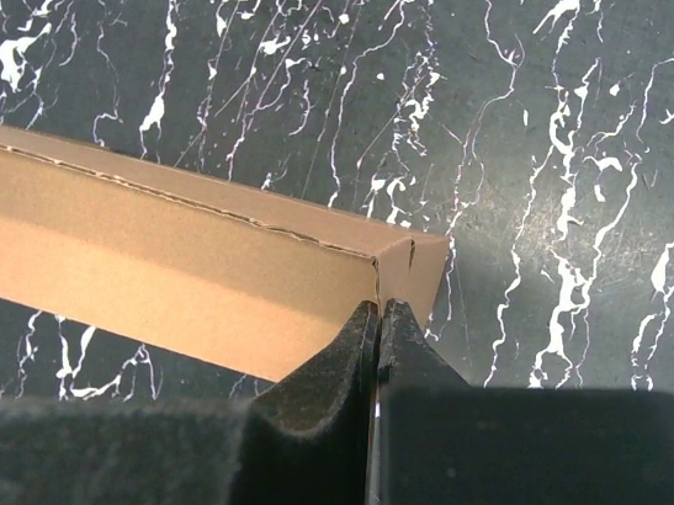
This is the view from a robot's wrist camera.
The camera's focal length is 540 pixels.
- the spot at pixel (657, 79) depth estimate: 31.7 centimetres
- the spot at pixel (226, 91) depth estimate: 39.5 centimetres
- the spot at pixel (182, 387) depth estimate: 40.8 centimetres
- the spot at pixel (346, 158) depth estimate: 37.2 centimetres
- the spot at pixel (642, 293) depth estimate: 32.2 centimetres
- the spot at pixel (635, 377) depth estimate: 32.4 centimetres
